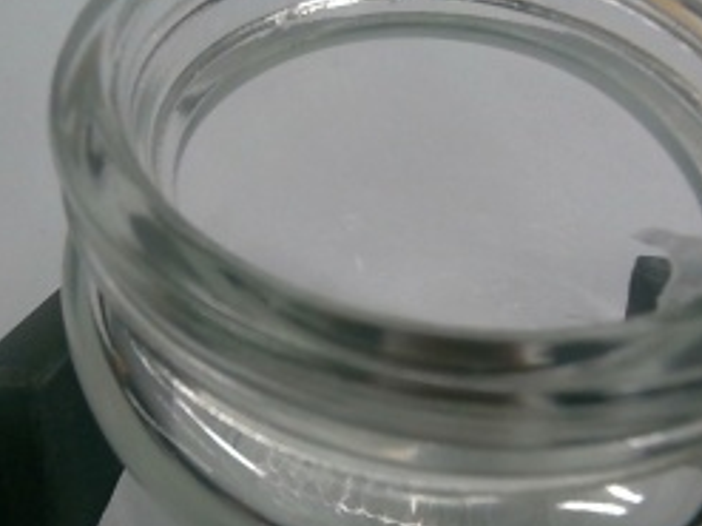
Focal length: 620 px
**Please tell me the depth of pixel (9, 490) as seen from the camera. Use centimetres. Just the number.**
6.7

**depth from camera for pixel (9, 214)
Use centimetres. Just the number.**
17.0

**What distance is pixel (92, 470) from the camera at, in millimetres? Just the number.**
75

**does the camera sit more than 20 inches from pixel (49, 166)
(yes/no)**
No.

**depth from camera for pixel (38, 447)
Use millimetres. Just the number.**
66

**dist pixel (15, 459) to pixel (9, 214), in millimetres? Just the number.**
125

